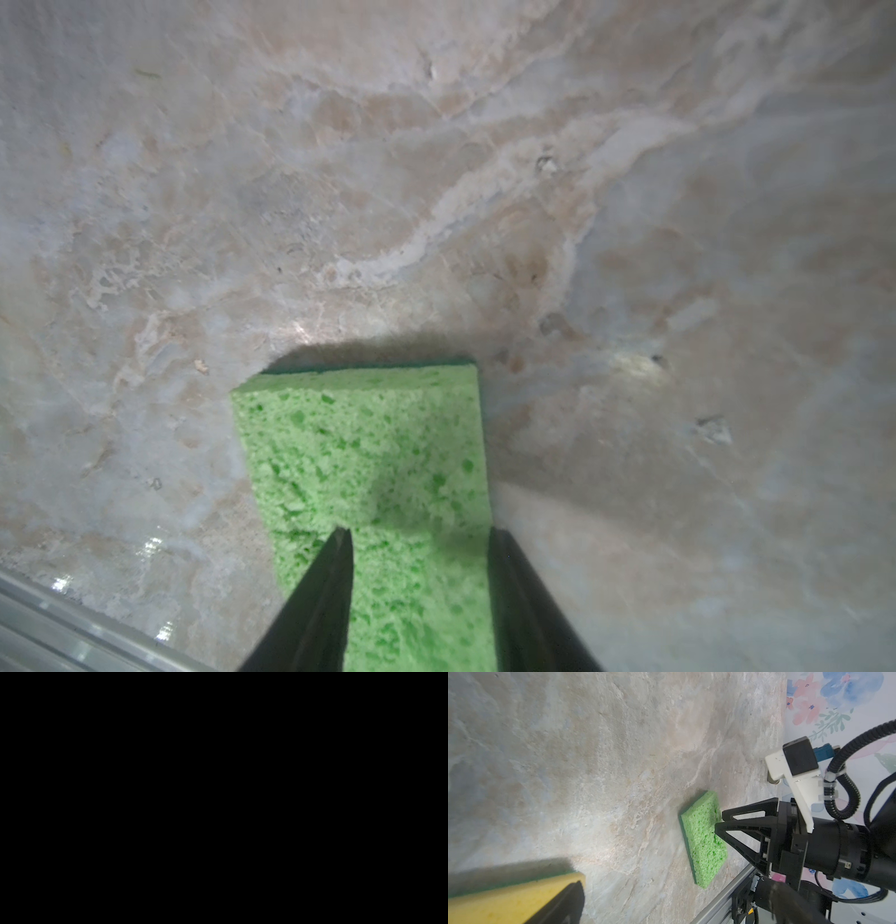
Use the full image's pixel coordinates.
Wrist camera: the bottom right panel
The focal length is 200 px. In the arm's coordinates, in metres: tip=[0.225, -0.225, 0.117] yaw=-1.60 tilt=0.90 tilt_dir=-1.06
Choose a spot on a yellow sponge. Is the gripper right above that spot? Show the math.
Yellow sponge: at (477, 912)
Where the gripper would land: (581, 840)
Error right in the picture ≈ -0.064 m
Error up in the picture ≈ -0.017 m
Picture right, in the arm's axes = (cos(yaw), sin(yaw)) = (cos(-1.60), sin(-1.60)) = (-0.029, -1.000)
Picture up, in the arm's axes = (-sin(yaw), cos(yaw)) = (1.000, -0.029)
Move = error right * picture right + error up * picture up = -0.064 * (-0.029, -1.000) + (-0.017) * (1.000, -0.029) = (-0.015, 0.064) m
Goal = tip + move = (0.225, -0.225) + (-0.015, 0.064) = (0.210, -0.161) m
Length of the move = sqrt((-0.015)^2 + 0.064^2) = 0.066 m
Lined up (within 0.02 m)? 0.066 >= 0.02, so no
